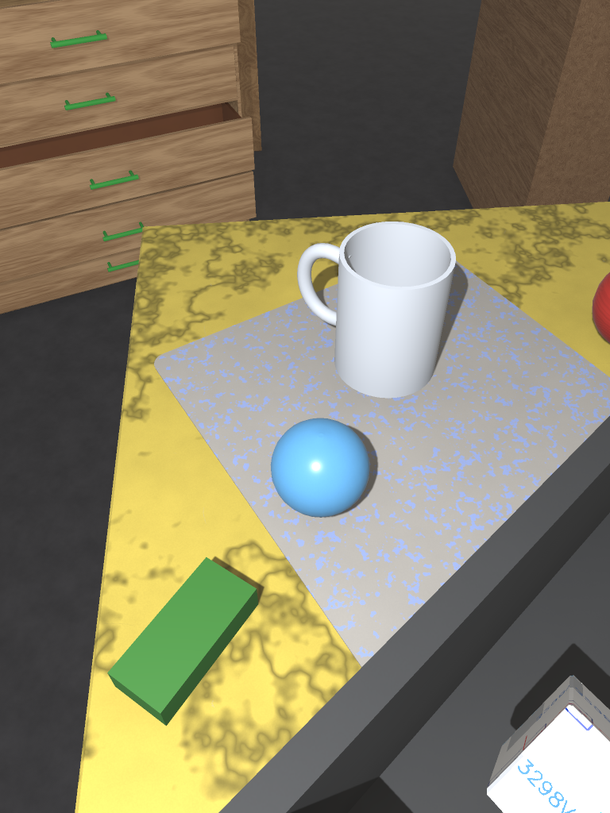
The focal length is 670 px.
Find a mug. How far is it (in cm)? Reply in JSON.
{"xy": [381, 316], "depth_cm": 41.1}
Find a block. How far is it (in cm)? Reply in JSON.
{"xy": [184, 640], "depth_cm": 33.1}
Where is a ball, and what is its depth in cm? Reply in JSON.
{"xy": [320, 468], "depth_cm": 35.9}
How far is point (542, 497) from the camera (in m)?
0.264
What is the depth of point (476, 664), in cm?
33.3
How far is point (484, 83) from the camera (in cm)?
198.3
